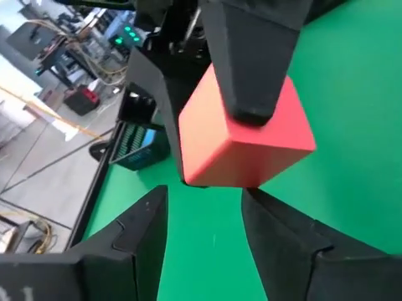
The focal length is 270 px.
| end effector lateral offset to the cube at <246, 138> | Right: 7 millimeters |
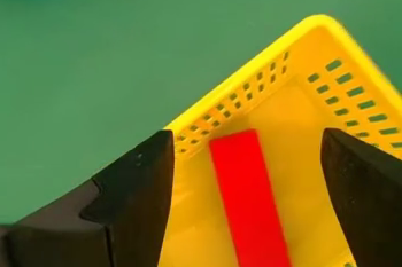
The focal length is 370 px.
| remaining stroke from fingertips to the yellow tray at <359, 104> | 53 millimeters |
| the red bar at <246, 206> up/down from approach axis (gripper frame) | Down: 55 millimeters |
